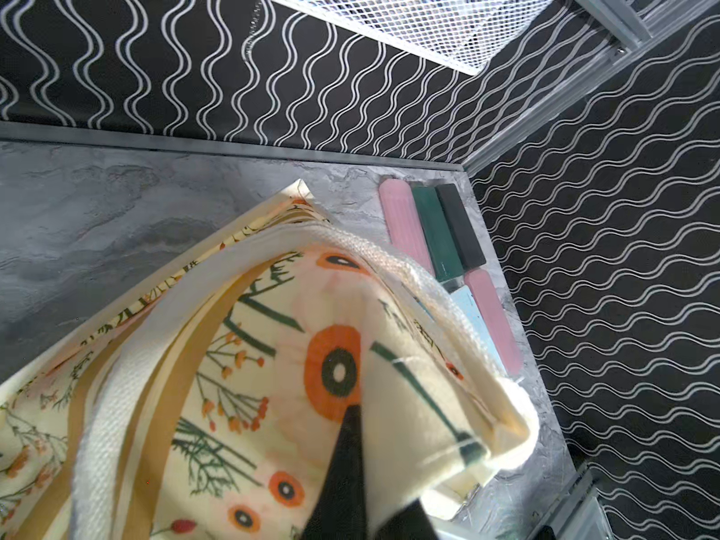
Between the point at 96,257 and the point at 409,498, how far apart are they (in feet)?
1.418

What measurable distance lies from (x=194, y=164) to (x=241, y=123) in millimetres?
98

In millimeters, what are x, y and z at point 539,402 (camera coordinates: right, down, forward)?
(418, 286, 693)

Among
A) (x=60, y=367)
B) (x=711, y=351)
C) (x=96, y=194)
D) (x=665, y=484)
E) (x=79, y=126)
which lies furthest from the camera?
(x=665, y=484)

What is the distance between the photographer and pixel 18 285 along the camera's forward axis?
32.2 centimetres

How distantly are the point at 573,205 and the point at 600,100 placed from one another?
0.667 feet

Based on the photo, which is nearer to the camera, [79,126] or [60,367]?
[60,367]

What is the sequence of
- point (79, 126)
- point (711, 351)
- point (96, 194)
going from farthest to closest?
point (711, 351), point (79, 126), point (96, 194)

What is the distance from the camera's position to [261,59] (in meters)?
0.393

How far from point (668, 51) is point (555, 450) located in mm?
767

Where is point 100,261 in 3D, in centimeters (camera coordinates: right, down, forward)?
(-29.7, -1.0, 36.0)

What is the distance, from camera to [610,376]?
63.3 centimetres

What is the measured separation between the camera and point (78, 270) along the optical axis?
34.8 cm

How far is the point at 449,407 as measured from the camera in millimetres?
82

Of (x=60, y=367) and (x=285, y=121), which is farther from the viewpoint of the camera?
(x=285, y=121)

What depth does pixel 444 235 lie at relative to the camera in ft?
2.163

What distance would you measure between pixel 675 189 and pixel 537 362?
0.451 metres

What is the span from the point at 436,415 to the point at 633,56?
794mm

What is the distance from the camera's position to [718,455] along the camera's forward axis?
51.2 centimetres

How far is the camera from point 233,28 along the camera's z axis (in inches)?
13.70

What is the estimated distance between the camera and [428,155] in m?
0.753

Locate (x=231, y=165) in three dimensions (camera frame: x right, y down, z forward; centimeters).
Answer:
(-19.8, -15.3, 47.4)

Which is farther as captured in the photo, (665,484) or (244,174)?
(665,484)
